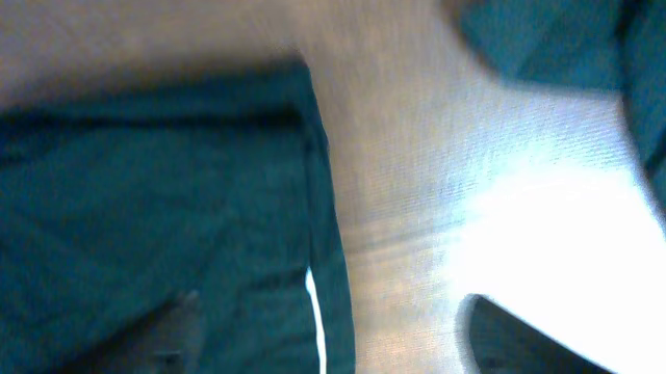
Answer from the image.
Horizontally, the dark garment near (168, 187) is offset from the gripper to the left.
The dark garment near (168, 187) lies ahead of the gripper tips, along the gripper axis, by 141 mm.
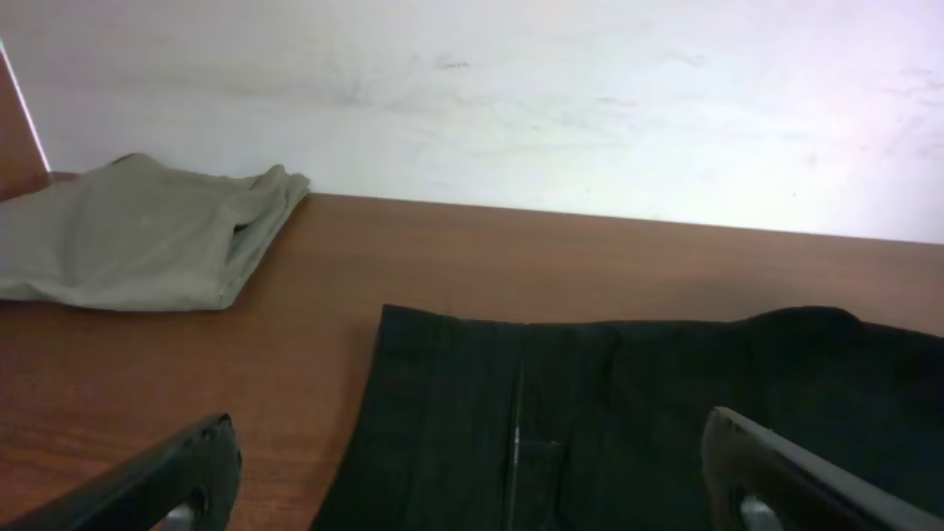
Horizontally, the dark garment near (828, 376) is offset from the gripper to the right.
The dark garment lies ahead of the gripper tips, along the gripper axis, by 223 mm.
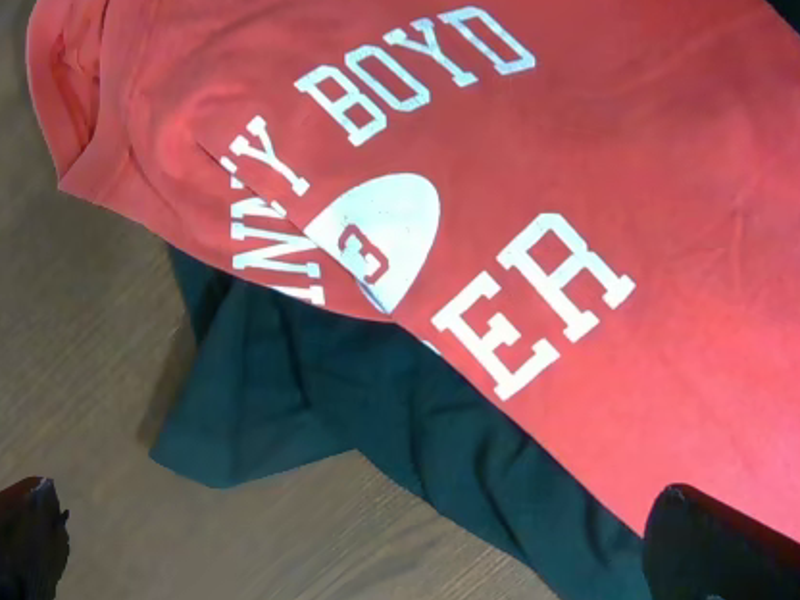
Horizontally, the dark garment near (318, 383) is offset from the gripper to the left.
The dark garment near (318, 383) lies ahead of the gripper tips, along the gripper axis, by 186 mm.
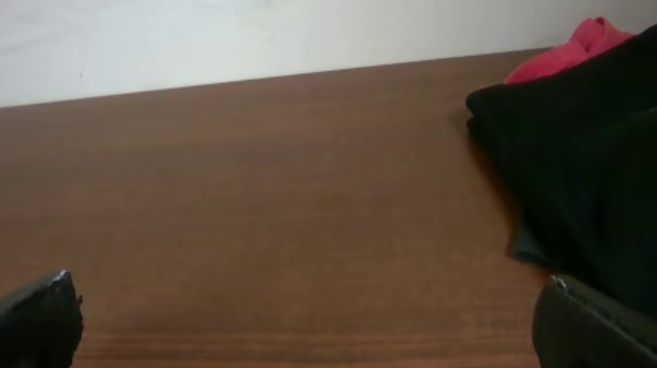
Horizontally, the dark garment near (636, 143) is offset from the gripper to the right.
The dark garment lies ahead of the gripper tips, along the gripper axis, by 245 mm.
